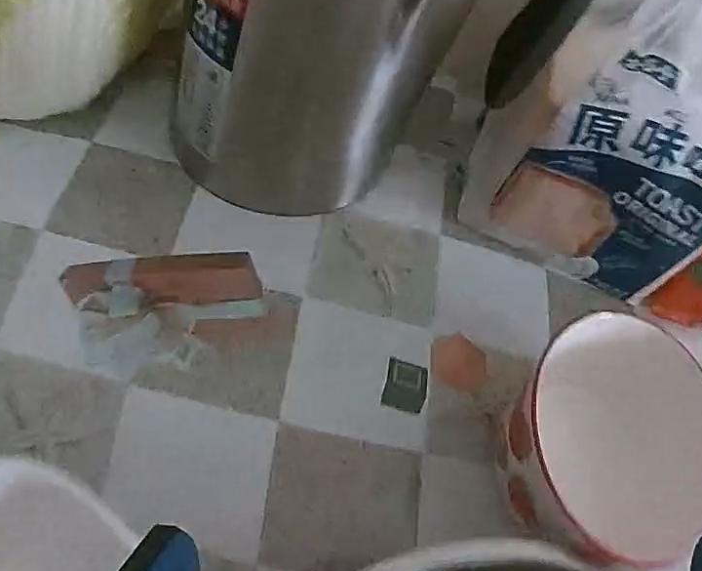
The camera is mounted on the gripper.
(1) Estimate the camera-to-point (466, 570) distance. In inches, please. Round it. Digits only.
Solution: 7
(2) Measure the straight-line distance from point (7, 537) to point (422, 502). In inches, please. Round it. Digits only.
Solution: 7
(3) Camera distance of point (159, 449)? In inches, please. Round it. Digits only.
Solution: 9
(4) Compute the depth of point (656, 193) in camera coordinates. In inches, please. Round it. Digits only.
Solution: 10
